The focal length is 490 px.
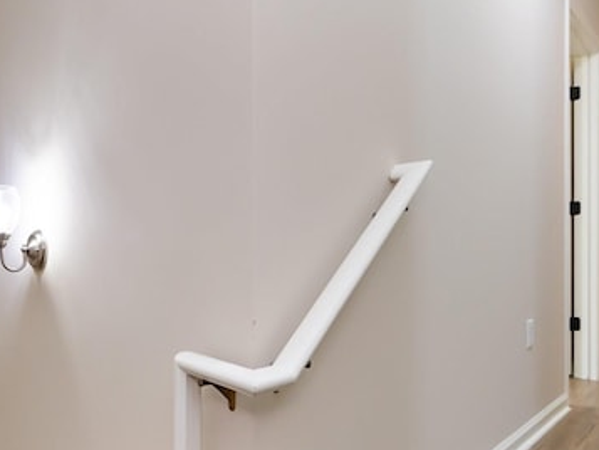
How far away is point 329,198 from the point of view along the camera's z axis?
116 centimetres

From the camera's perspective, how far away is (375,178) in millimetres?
1306

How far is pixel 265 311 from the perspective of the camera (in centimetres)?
99

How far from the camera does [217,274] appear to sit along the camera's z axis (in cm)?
103

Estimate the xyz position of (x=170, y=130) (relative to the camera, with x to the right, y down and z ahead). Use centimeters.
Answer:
(-32, -23, 115)

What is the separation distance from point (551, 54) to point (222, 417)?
243 centimetres

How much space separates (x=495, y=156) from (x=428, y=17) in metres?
0.64

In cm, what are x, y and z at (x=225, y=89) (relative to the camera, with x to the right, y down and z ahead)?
(-16, -28, 104)

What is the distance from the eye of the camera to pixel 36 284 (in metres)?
1.64

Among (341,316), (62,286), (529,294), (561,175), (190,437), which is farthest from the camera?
(561,175)

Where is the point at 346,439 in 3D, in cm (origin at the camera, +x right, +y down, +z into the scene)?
(10, 51, 117)

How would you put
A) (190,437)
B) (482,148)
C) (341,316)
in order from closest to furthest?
(190,437) → (341,316) → (482,148)

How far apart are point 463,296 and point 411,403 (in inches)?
17.9

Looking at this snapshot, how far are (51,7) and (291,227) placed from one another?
1.27 m

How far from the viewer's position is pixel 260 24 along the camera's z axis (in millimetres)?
1019

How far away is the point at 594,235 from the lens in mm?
3387

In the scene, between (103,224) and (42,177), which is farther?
(42,177)

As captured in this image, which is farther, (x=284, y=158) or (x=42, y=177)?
(x=42, y=177)

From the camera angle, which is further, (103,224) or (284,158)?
(103,224)

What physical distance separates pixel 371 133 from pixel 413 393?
0.73 metres

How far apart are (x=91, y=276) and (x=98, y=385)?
32 centimetres

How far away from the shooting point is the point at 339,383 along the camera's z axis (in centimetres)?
116

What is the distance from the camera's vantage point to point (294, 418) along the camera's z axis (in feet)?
3.40
